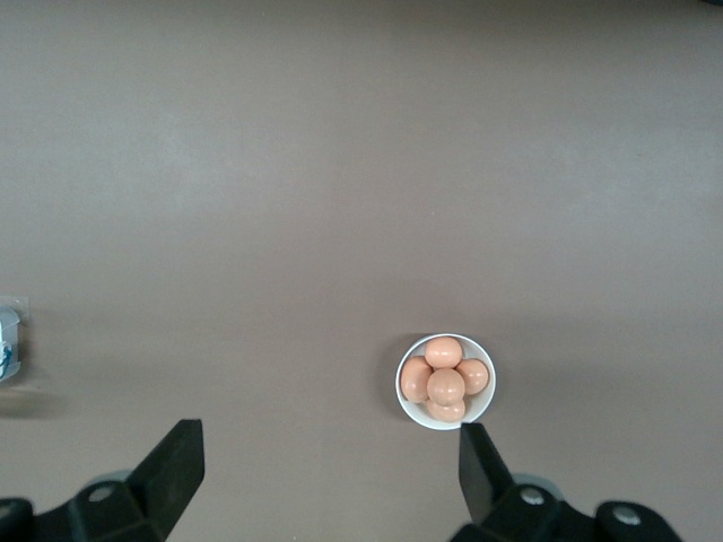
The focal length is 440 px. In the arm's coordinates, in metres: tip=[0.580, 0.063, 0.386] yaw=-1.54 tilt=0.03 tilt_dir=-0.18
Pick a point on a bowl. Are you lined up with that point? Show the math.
Bowl: pixel (476, 403)
Spot straight below the gripper: (350, 293)
Gap right in the picture ≈ 0.150 m
Gap up in the picture ≈ -0.132 m
Picture right, in the arm's axes = (cos(yaw), sin(yaw)) = (cos(-1.54), sin(-1.54)) = (0.031, -1.000)
Picture up, in the arm's axes = (-sin(yaw), cos(yaw)) = (1.000, 0.031)
Move = gap right · picture right + gap up · picture up = 0.150 · (0.031, -1.000) + (-0.132) · (1.000, 0.031) = (-0.127, -0.154) m
Target = tip + move = (0.580, 0.063) + (-0.127, -0.154) = (0.453, -0.091) m
Distance to move = √((-0.127)² + (-0.154)²) = 0.200 m
Lined up (within 0.02 m)? 0.200 ≥ 0.02, so no
